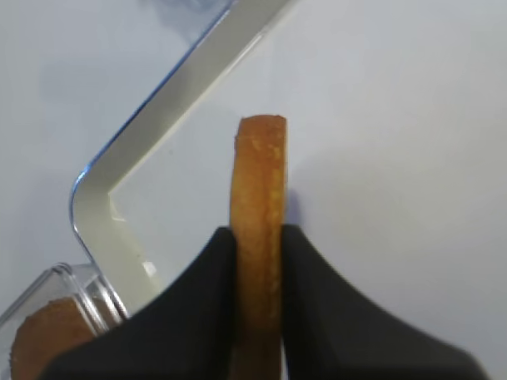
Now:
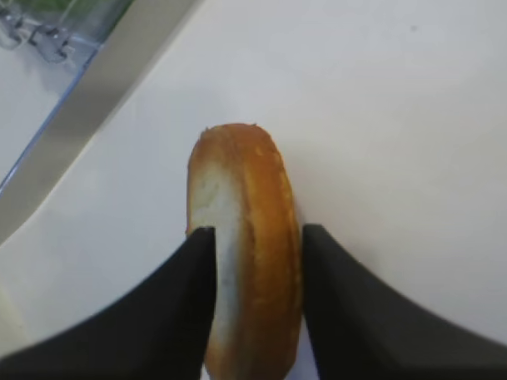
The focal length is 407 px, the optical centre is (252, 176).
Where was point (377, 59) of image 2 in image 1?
out of view
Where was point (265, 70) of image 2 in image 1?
[423, 17]
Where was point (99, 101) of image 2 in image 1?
[237, 41]
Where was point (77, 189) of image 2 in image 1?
[202, 127]
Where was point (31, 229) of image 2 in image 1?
[149, 164]
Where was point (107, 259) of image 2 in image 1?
hidden
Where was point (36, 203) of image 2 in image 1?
[157, 139]
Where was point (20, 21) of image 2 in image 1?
out of view
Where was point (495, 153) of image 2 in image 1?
out of view
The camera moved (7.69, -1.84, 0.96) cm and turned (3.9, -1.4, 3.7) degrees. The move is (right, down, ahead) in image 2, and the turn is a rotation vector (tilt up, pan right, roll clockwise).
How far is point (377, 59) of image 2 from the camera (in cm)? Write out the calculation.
Match in image 1: out of view, so can't triangulate
Depth by eye ≈ 17.1 cm
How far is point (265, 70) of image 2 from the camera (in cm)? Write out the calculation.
Match in image 1: (423, 17)
Lens distortion: small
Without the rotation = (423, 17) rotated by (-3.9, 1.4, -3.7) degrees = (421, 36)
Disparity in x = 421 - 265 = 156 px
Pixels from centre = 421 - 252 = 169 px
Depth = (focal length · move right - pixels from centre · move ahead) / disparity = (407 · 7.69 - 169 · 0.96) / 156 = (3129.83 - 162.24) / 156 = 2967.59 / 156 = 19.0 cm
